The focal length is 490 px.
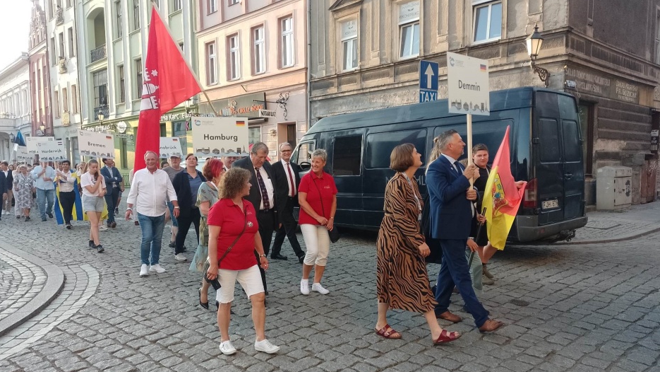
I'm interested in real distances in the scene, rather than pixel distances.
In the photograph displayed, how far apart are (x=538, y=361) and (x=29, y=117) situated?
50157 mm

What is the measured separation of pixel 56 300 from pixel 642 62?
17.2 metres

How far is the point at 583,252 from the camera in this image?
7.71m

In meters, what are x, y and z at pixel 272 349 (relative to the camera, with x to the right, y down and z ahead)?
(-0.46, 1.29, 3.83)

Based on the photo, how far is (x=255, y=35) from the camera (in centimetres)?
2139

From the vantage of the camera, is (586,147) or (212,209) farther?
(586,147)

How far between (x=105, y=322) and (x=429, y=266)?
13.6 ft

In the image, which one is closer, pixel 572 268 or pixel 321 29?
pixel 572 268

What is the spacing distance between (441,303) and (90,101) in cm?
3481

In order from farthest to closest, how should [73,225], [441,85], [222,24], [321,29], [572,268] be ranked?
[222,24]
[321,29]
[441,85]
[73,225]
[572,268]

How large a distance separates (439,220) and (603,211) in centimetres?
1097

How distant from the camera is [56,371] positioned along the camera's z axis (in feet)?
12.1

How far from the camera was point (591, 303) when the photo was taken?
501 centimetres

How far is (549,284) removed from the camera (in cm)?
576

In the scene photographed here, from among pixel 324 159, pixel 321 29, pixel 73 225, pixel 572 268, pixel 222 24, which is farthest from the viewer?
pixel 222 24

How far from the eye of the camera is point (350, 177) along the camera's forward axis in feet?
29.8

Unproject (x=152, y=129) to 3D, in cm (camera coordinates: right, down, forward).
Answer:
(-292, -94, 802)

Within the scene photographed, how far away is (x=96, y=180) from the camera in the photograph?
928cm

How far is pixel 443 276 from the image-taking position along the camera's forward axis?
14.5 feet

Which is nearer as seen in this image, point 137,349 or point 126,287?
point 137,349

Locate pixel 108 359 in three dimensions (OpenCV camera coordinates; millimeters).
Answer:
(-1764, 1379, 3868)

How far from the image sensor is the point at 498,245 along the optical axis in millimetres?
4771

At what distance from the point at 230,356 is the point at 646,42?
17.3 m
